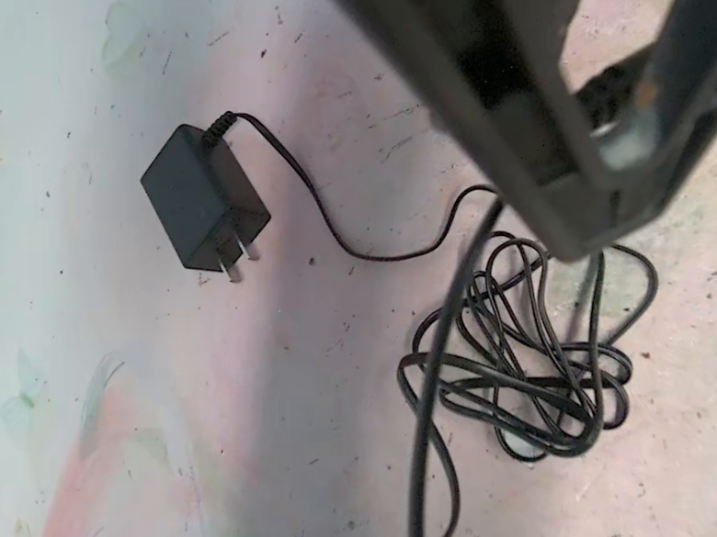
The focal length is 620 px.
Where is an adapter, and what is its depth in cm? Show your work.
Position in the image: (199, 205)
Edge pixels: (163, 225), (250, 183)
Size in the image = √((250 - 163)² + (225 - 183)²) = 97 px
Actual size ≈ 4.0 cm
Depth = focal length × actual size / size in the image = 620 × 4.0 / 97 = 25.6 cm
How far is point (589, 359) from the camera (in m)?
0.19
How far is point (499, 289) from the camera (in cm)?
21.1
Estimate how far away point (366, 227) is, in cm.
24.3
